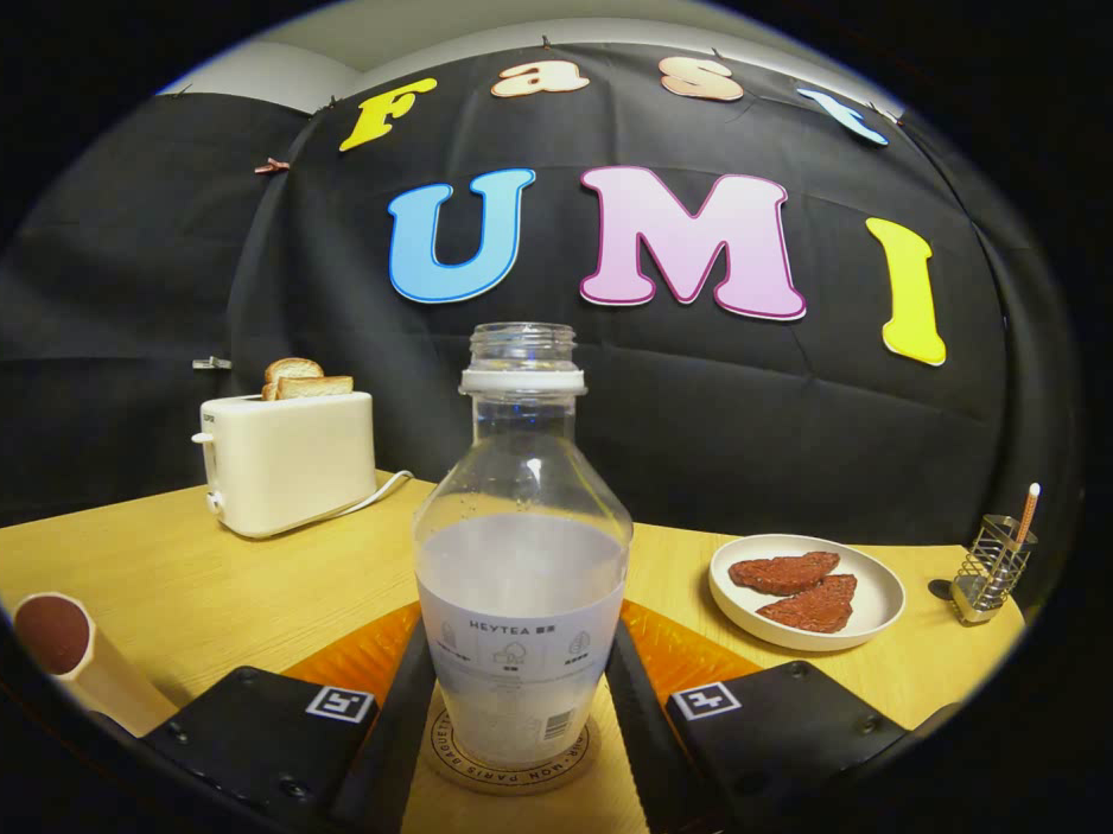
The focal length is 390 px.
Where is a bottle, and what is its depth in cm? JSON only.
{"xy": [523, 523], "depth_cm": 8.9}
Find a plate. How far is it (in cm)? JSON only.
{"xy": [797, 543], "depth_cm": 32.0}
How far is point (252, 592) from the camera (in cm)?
24.3
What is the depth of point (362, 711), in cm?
6.2
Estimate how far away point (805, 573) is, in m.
0.264
